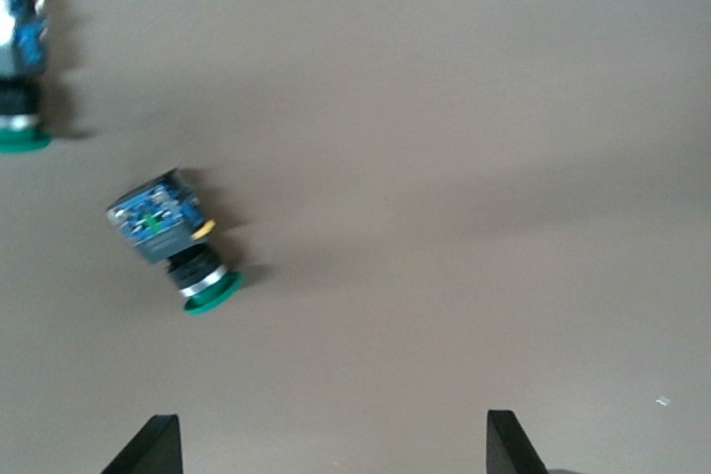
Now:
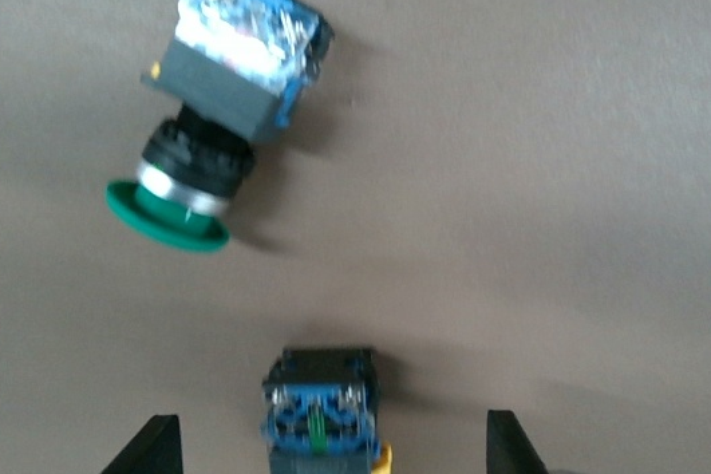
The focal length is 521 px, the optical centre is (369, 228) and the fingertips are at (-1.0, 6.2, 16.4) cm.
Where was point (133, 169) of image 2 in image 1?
out of view
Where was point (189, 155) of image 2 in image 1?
out of view
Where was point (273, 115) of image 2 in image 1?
[19, 56]
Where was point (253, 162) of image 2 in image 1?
[39, 88]
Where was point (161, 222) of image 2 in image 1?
[1, 142]
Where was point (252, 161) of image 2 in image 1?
[37, 87]
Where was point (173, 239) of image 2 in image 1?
[12, 147]
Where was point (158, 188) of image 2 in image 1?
out of view
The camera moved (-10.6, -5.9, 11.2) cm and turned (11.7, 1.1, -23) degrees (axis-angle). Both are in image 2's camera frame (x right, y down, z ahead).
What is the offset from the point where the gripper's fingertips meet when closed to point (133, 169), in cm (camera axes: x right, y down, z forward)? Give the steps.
Match in image 1: out of view, so can't triangulate
Depth by eye ~ 17.6 cm
Right of the camera = (x - centre x) * depth / focal length = (133 - 369) * 17.6 / 521 = -8.0 cm
Down from the camera = (y - centre y) * depth / focal length = (169 - 228) * 17.6 / 521 = -2.0 cm
From the fingertips = (right, down, depth) - fingertips = (-8.0, -2.0, 17.6) - (-1.0, 6.2, 16.4) = (-7.0, -8.2, 1.2) cm
Between the fingers? no
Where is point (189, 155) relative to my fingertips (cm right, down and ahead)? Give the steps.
Match in image 1: out of view, so can't triangulate
Depth by eye ~ 14.6 cm
Right of the camera = (x - centre x) * depth / focal length = (189 - 369) * 14.6 / 521 = -5.0 cm
Down from the camera = (y - centre y) * depth / focal length = (155 - 228) * 14.6 / 521 = -2.0 cm
From the fingertips = (right, down, depth) - fingertips = (-5.0, -2.0, 14.6) - (-1.0, 6.2, 16.4) = (-4.0, -8.2, -1.8) cm
Between the fingers? no
